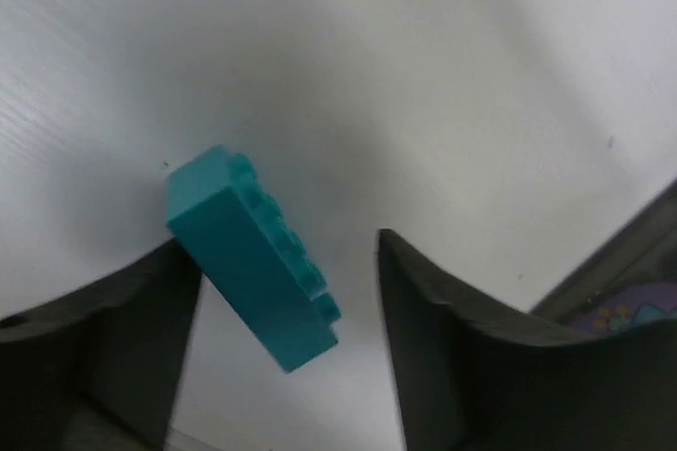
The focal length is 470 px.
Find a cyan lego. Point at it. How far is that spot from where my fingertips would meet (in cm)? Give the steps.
Where the fingertips would meet: at (288, 238), depth ≈ 14.9 cm
Cyan lego: at (223, 218), depth ≈ 11.3 cm
Ahead = object depth − fingertip depth = 11.3 − 14.9 = -3.6 cm
Right of the fingertips ≈ -1.4 cm
Down from the fingertips ≈ -1.0 cm
Distance = √(ahead² + right² + down²) = √((-3.6)² + (-1.4)² + (-1.0)²) = 4.0 cm
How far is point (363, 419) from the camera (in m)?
0.20
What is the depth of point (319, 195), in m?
0.16
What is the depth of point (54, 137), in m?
0.13
